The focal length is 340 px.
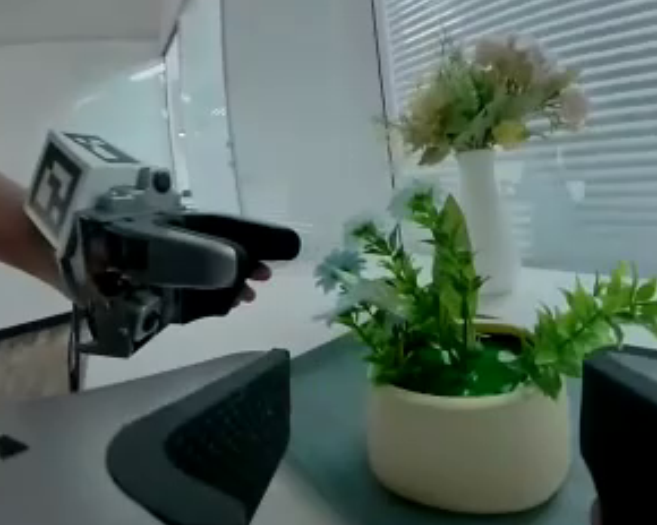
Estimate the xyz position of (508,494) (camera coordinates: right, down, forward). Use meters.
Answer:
(0.079, 0.121, 0.145)

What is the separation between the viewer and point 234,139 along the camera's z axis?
4.939 ft

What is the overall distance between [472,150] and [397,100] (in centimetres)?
35.4

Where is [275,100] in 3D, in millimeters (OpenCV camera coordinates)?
(-204, -539, 1111)

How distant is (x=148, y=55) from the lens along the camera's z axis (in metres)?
2.668

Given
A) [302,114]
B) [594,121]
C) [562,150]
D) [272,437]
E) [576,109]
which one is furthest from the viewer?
[302,114]

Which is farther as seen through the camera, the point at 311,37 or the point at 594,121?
the point at 311,37

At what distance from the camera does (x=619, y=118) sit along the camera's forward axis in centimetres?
32.6

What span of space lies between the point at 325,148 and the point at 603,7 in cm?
76.0

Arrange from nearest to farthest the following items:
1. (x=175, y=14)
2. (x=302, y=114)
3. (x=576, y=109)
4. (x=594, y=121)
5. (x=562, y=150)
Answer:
(x=576, y=109), (x=594, y=121), (x=562, y=150), (x=302, y=114), (x=175, y=14)

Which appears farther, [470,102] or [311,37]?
[311,37]

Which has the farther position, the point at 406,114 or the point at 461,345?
the point at 406,114

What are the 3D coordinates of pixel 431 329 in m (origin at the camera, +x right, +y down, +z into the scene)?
(0.048, 0.034, 0.163)

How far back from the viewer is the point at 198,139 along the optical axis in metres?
2.064

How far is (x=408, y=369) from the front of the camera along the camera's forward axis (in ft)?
0.552

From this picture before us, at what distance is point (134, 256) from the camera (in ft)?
0.680

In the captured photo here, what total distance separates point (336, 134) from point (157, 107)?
270.1 centimetres

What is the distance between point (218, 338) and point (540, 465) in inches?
15.88

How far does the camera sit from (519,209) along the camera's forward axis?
0.512m

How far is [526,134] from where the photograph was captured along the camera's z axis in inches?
13.51

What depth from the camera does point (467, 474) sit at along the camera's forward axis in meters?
0.150

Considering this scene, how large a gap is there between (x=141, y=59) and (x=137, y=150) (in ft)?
2.569

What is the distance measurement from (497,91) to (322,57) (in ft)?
2.162
